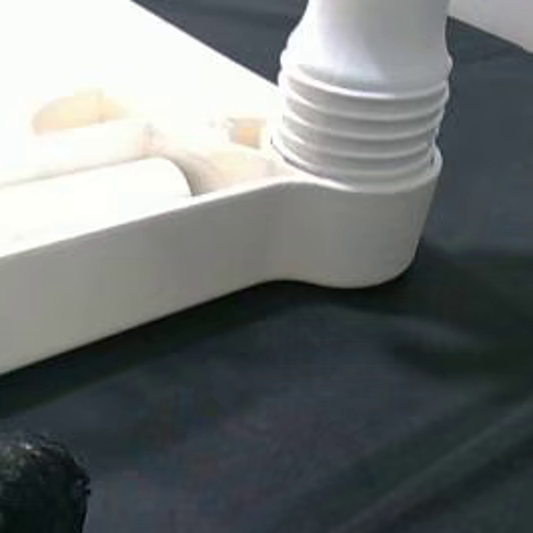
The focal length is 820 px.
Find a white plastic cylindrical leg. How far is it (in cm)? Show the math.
Location: (367, 63)
Opposite edges: (296, 29), (445, 48)
Span in the image = √((445 - 296)² + (48 - 29)²) = 150 px
Real span ≈ 4.3 cm
Depth = focal length × real span / span in the image = 820 × 4.3 / 150 = 23.5 cm
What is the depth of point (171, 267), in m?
0.239
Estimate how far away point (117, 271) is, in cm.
22.7
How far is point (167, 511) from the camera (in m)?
0.203
